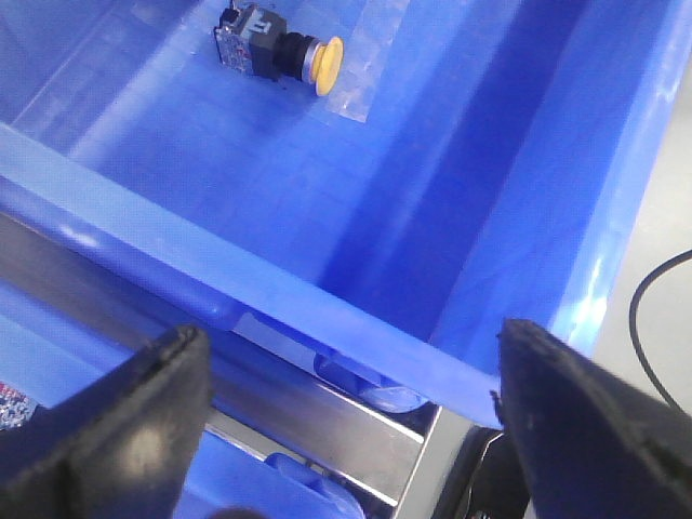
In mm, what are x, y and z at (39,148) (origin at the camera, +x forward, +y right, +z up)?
(173, -99, 29)

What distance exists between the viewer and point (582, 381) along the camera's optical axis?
85 millimetres

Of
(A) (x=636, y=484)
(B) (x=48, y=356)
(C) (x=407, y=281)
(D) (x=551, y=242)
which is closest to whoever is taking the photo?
(A) (x=636, y=484)

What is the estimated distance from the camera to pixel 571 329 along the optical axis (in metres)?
0.171

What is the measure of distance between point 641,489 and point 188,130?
326 mm

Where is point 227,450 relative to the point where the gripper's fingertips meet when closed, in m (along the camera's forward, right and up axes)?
(0.041, -0.034, -0.029)

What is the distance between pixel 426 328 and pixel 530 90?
190 millimetres

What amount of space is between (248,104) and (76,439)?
313 millimetres

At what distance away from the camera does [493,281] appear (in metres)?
0.259

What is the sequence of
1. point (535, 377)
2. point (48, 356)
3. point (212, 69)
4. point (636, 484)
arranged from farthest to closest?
point (212, 69) > point (48, 356) > point (535, 377) > point (636, 484)

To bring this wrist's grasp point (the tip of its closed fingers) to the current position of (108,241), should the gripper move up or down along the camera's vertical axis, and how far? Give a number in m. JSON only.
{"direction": "up", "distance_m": 0.032}

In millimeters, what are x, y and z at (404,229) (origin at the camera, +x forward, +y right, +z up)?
(340, 37, 5)

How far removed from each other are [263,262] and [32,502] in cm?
11.5

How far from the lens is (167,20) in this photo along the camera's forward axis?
37.4 cm

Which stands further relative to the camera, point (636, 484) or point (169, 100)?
point (169, 100)

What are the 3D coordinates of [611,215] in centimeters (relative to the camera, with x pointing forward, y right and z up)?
(18.3, 9.0, 0.8)

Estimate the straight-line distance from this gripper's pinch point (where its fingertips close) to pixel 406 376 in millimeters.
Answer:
50

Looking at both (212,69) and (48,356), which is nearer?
(48,356)

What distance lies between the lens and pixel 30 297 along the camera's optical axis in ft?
0.554

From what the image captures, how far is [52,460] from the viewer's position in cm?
6.4

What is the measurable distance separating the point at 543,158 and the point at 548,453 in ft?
0.751

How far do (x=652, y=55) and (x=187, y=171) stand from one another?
0.832ft

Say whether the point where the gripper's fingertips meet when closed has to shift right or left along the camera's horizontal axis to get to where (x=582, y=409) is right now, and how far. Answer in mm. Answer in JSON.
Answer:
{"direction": "right", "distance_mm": 36}

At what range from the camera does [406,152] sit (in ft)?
1.182

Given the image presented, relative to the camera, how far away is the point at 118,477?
77 millimetres

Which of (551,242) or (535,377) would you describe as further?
(551,242)

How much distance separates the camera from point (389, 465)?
0.862ft
